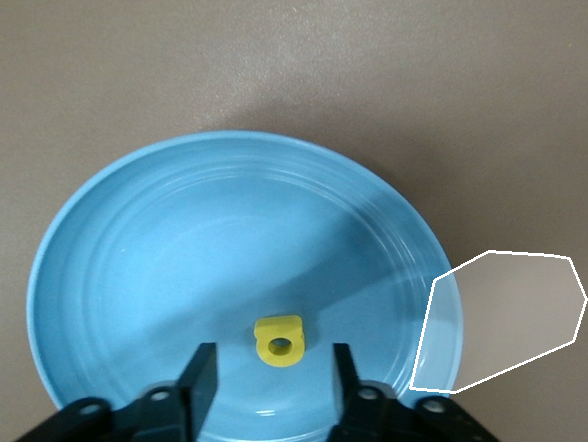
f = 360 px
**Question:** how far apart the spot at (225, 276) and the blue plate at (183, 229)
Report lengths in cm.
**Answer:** Roughly 3.0 centimetres

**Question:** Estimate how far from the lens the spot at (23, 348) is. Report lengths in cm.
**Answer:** Roughly 19.7 centimetres

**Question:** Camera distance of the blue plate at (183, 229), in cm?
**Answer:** Roughly 17.0 centimetres

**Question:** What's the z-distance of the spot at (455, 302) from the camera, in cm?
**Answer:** Roughly 15.4 centimetres

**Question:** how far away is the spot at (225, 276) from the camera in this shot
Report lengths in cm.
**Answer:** Roughly 17.7 centimetres

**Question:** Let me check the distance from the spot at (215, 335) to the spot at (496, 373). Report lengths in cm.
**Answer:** Roughly 15.3 centimetres

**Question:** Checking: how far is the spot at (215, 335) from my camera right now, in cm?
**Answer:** Roughly 18.6 centimetres

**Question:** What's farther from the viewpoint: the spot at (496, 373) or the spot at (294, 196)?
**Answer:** The spot at (496, 373)

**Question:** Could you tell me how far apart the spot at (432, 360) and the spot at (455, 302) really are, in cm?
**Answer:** Roughly 3.6 centimetres

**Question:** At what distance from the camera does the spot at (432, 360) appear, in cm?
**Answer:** Roughly 17.1 centimetres

